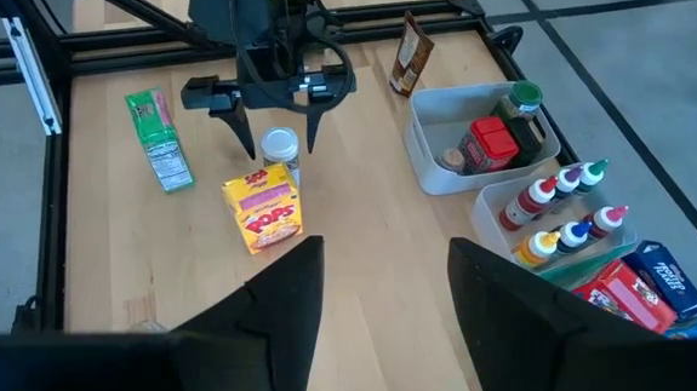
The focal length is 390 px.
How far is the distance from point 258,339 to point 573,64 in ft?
7.846

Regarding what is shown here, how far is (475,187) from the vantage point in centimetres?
56.9

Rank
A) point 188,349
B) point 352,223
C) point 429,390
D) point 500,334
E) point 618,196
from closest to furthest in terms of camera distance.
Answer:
point 188,349 < point 500,334 < point 429,390 < point 352,223 < point 618,196

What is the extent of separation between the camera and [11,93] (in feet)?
5.051

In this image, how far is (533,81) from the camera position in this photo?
1920 millimetres

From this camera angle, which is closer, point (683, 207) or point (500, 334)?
point (500, 334)

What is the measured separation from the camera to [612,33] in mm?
2166

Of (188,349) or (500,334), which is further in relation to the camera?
(500,334)

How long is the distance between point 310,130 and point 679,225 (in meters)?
1.840

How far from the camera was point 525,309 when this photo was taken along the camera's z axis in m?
0.067

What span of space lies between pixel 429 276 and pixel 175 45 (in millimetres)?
545

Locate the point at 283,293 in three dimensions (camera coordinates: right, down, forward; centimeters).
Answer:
(-1.2, 1.8, 7.2)

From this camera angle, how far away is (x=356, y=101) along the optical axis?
64.4 cm

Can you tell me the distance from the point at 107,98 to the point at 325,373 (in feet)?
1.676

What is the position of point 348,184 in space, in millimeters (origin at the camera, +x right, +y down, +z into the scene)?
(0, -16, 571)

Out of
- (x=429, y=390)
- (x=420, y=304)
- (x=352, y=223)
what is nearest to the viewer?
(x=429, y=390)

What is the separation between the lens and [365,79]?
2.197 ft

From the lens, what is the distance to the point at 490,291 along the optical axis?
8.0cm

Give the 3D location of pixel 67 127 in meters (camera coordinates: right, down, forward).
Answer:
(-0.406, -0.098, 0.567)

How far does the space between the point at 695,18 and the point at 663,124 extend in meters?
1.002

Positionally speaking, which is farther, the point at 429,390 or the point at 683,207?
the point at 683,207

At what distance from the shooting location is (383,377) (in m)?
0.457

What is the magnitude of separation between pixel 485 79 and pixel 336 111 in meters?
0.285
